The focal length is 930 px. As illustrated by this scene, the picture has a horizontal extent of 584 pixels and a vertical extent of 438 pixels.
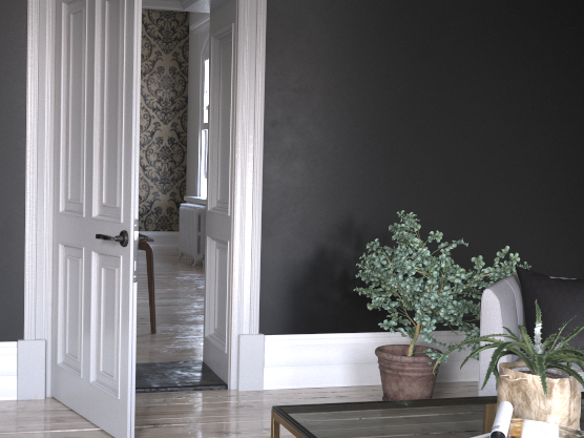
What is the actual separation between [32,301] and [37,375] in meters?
0.42

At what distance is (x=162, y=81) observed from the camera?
14.5m

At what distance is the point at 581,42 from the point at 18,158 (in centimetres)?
370

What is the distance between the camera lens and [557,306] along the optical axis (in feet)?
15.2

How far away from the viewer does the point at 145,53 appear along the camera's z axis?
14335 mm

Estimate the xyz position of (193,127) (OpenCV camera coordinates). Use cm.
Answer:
(-151, -140, 1420)

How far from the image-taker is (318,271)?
227 inches

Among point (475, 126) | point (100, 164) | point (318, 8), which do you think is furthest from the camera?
point (475, 126)

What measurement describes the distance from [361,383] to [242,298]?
95cm

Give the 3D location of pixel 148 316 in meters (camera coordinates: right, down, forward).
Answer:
(-1.28, 0.87, 8.24)

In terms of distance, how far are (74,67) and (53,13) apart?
16.1 inches

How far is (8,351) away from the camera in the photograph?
5.16m

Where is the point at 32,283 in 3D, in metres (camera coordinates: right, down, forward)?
(-1.47, 0.36, 5.17)

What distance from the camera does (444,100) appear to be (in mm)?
5971

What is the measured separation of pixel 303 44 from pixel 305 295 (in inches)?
60.1

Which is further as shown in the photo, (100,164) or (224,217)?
(224,217)

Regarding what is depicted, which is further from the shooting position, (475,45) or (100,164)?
(475,45)

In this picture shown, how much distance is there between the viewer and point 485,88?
606cm

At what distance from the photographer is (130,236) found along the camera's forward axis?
4325 millimetres

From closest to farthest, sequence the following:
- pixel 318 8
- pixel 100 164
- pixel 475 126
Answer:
pixel 100 164 < pixel 318 8 < pixel 475 126

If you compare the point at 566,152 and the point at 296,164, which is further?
the point at 566,152

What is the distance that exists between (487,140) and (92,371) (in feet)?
9.65

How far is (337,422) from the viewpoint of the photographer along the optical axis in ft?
9.36
